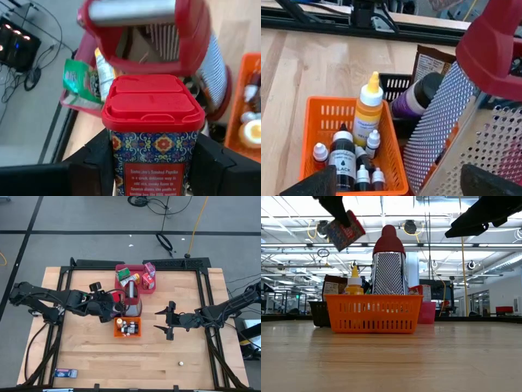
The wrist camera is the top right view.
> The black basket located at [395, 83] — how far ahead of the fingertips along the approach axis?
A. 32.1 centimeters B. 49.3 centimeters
A. 32.1 centimeters
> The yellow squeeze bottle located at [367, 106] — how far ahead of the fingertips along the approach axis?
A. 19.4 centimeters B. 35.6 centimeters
A. 19.4 centimeters
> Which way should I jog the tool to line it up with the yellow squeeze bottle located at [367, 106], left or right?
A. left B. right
A. left
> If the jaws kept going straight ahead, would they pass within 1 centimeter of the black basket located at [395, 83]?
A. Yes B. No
B. No
